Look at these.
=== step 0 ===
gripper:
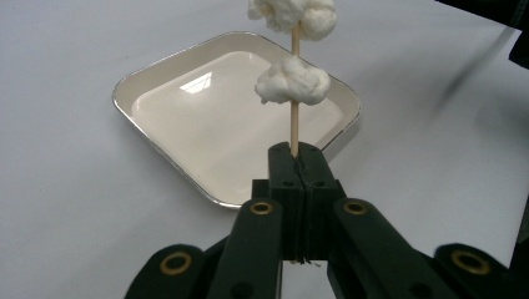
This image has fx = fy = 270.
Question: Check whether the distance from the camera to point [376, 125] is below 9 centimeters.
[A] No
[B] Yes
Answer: A

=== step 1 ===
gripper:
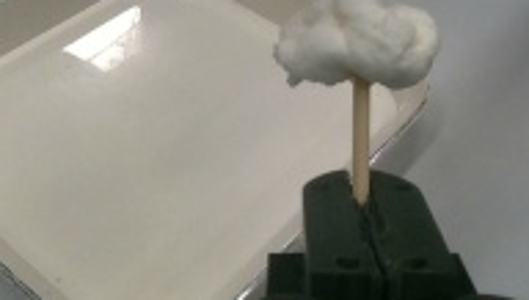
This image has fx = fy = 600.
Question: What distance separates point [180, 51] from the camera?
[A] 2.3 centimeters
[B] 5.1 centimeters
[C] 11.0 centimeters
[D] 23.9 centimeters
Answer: D

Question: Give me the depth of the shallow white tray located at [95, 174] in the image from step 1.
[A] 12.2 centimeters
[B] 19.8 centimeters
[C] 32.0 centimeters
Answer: B

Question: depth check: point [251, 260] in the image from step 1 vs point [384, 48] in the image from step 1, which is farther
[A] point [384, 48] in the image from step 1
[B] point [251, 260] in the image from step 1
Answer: B

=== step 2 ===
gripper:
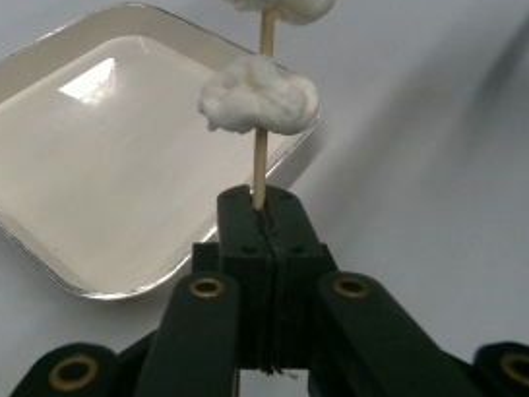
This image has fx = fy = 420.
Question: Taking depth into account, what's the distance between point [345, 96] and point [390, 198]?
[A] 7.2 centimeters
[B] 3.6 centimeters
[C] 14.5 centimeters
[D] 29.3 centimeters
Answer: A

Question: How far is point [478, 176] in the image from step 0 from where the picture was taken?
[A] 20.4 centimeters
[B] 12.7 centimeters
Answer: A

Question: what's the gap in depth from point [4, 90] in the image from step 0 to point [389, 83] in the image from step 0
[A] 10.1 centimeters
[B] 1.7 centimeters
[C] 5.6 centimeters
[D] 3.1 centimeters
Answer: C

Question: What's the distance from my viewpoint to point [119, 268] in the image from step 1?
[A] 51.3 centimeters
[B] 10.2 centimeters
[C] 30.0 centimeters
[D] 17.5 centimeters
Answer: D

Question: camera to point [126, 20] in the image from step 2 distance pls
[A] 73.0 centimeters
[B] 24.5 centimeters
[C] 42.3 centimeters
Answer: B

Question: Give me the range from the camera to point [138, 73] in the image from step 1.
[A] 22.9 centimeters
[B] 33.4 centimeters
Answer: A

